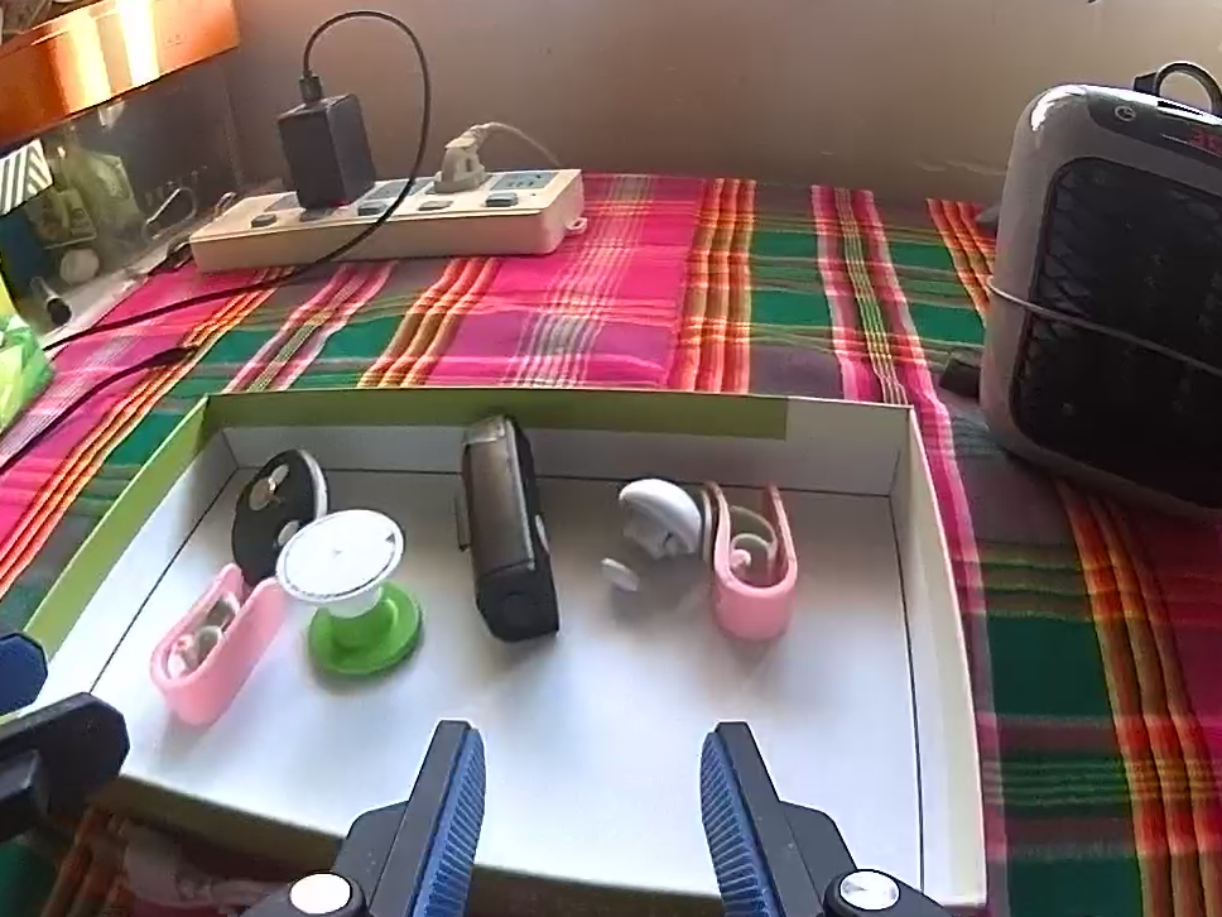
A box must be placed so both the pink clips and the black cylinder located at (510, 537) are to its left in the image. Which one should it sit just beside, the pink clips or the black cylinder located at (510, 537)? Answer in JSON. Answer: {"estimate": "the black cylinder"}
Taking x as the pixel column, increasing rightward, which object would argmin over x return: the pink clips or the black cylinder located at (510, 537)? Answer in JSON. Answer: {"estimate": "the pink clips"}
